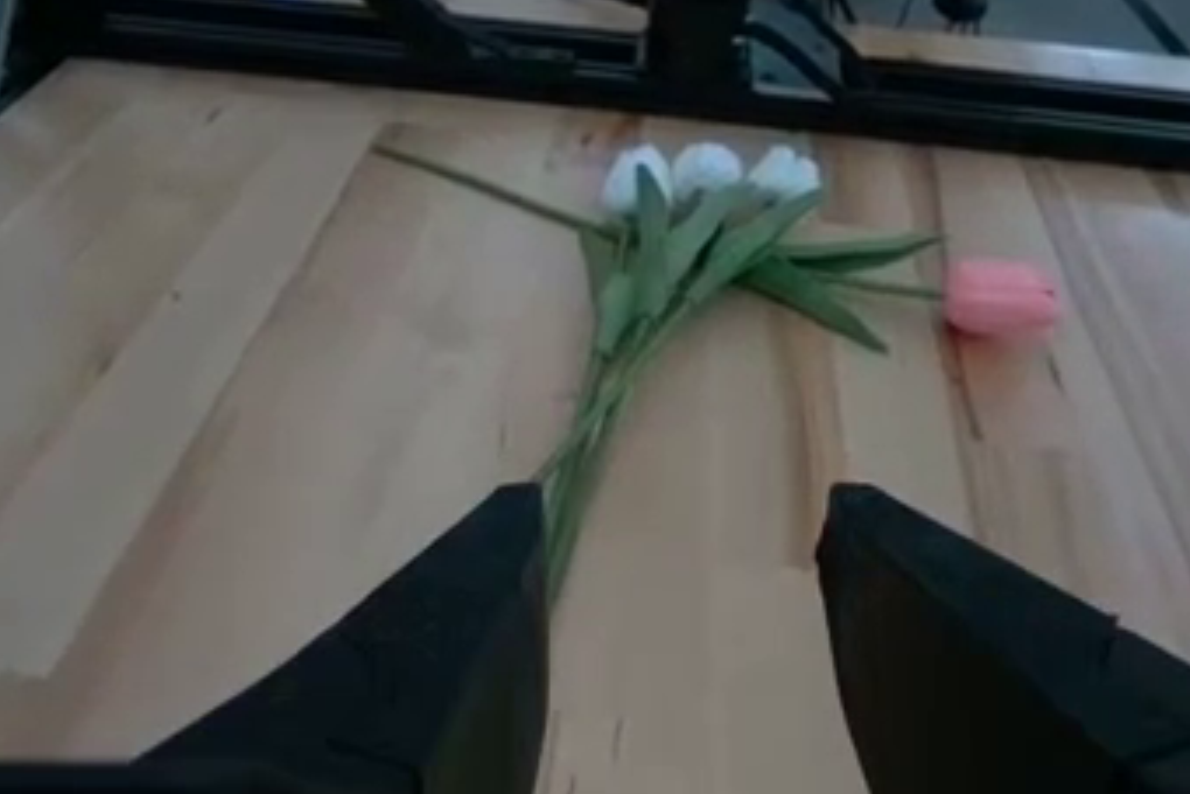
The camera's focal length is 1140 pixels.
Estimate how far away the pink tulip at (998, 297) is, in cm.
46.8
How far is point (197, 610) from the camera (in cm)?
33.7
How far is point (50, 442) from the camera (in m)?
0.390
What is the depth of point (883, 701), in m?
0.090
